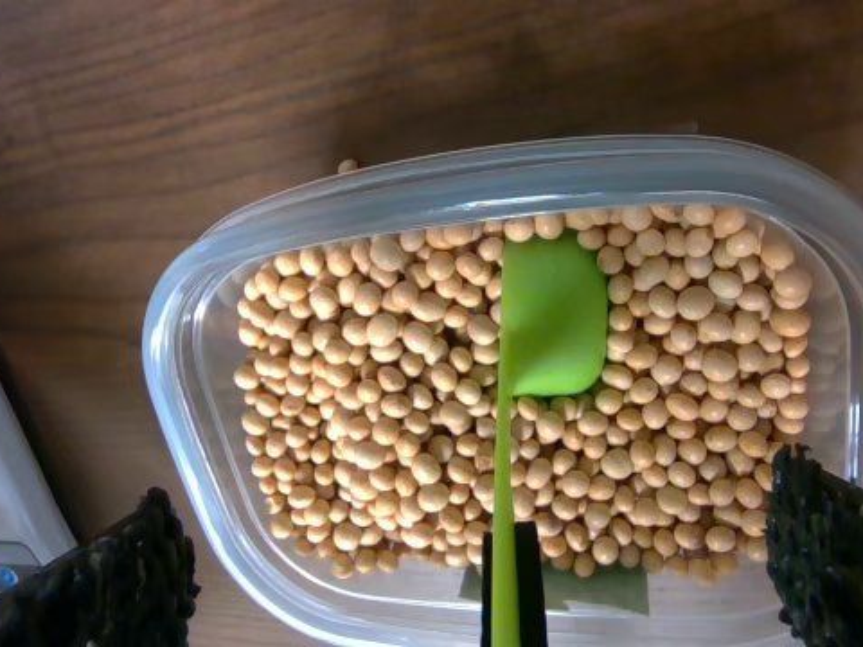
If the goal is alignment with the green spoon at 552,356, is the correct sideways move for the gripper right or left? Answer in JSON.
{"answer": "right"}
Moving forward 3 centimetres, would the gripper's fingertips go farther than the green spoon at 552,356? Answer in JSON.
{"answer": false}
